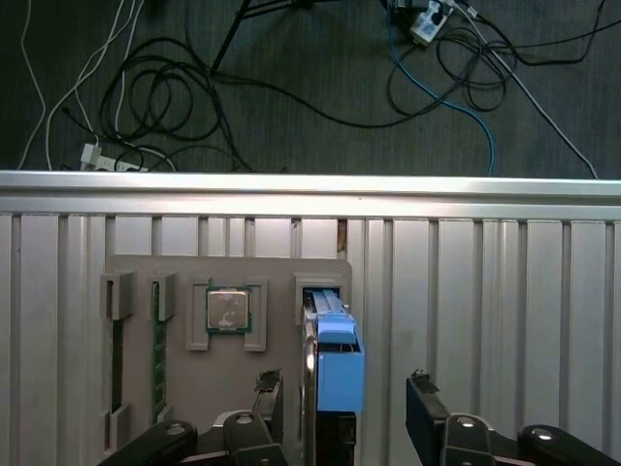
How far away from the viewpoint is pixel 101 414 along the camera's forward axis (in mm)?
300

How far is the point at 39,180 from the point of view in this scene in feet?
1.054

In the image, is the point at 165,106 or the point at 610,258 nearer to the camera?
the point at 610,258

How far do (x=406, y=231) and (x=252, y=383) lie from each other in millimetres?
183

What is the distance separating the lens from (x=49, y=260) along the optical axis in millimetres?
322

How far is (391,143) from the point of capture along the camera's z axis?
1.164 meters

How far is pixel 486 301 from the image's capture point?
333 mm

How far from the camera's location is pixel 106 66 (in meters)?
1.155

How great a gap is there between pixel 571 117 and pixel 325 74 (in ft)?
2.542

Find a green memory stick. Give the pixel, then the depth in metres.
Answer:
(156,341), 0.299 metres

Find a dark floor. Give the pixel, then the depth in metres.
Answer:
(322, 104), 1.159 metres

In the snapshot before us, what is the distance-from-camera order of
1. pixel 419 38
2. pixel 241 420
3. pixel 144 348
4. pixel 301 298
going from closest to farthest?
pixel 241 420
pixel 301 298
pixel 144 348
pixel 419 38

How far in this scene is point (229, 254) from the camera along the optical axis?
1.070ft

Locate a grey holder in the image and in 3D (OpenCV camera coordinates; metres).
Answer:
[276, 273], at (-0.029, 0.030, 0.321)

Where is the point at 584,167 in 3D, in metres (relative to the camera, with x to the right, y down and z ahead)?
(0.855, -0.219, 1.183)

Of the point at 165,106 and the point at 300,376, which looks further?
the point at 165,106

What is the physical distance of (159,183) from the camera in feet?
1.067

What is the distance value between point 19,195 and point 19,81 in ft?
3.733

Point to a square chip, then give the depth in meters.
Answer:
(230, 313), 0.307 meters

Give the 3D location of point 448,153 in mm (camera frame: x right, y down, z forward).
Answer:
(423, -256, 1169)

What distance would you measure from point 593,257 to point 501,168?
3.062 ft

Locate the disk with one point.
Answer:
(338,364)

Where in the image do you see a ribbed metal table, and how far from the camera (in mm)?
(486,290), 333 mm
